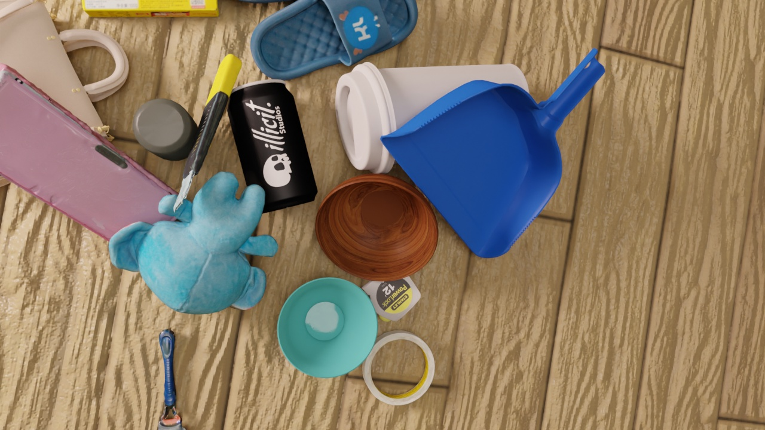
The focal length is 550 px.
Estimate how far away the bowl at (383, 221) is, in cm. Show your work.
Edge pixels: (314, 227), (437, 227)
Physical size across the view ≈ 15.2 cm
Apparent size = 437 - 314 = 123 px
Depth = focal length × physical size / apparent size = 550 × 15.2 / 123 = 68.0 cm
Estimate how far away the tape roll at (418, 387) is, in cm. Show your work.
Edge pixels: (398, 330), (398, 405)
Physical size across the view ≈ 9.8 cm
Apparent size = 405 - 330 = 75 px
Depth = focal length × physical size / apparent size = 550 × 9.8 / 75 = 71.9 cm
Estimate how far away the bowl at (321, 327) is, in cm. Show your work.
Edge pixels: (327, 277), (327, 378)
Physical size across the view ≈ 12.6 cm
Apparent size = 378 - 277 = 101 px
Depth = focal length × physical size / apparent size = 550 × 12.6 / 101 = 68.6 cm
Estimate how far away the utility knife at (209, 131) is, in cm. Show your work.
Edge pixels: (234, 55), (176, 209)
Physical size across the view ≈ 17.9 cm
Apparent size = √((234 - 176)² + (209 - 55)²) = 165 px
Depth = focal length × physical size / apparent size = 550 × 17.9 / 165 = 59.7 cm
